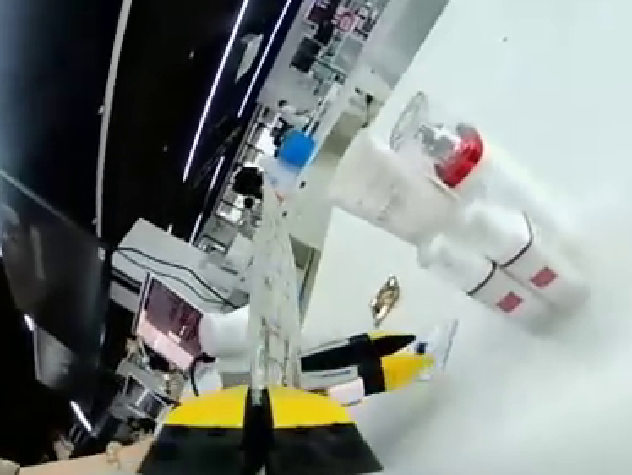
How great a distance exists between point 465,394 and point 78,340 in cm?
99.0

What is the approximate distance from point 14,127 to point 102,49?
37.92 inches

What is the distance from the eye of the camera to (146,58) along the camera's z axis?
2855mm

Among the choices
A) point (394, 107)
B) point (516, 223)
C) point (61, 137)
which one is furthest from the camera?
point (61, 137)

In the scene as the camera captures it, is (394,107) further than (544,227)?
Yes

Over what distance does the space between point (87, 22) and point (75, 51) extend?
0.24 meters

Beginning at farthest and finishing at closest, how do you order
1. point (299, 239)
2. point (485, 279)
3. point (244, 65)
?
point (244, 65), point (299, 239), point (485, 279)

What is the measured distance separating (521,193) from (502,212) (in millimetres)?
39

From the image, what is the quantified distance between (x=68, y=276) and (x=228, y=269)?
3333mm

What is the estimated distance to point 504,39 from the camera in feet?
1.48

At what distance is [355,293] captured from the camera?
61.4cm

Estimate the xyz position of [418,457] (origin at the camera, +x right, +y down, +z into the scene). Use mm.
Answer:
(97, 192, 262)

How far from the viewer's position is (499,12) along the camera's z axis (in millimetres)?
489

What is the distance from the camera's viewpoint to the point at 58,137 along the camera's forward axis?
2.27 m

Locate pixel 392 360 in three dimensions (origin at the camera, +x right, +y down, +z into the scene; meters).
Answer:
(0.071, 0.109, 0.301)

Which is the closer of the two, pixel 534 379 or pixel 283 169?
pixel 534 379

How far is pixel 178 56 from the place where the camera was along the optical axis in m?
3.37

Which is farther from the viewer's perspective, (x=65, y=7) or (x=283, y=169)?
(x=283, y=169)

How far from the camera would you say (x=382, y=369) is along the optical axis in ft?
0.96

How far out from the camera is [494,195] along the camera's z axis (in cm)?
18.2

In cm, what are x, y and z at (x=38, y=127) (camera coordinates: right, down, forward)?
(-204.0, -83.3, 196.1)

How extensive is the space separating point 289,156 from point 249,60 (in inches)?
124.69

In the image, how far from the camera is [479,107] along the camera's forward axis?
47.2 cm
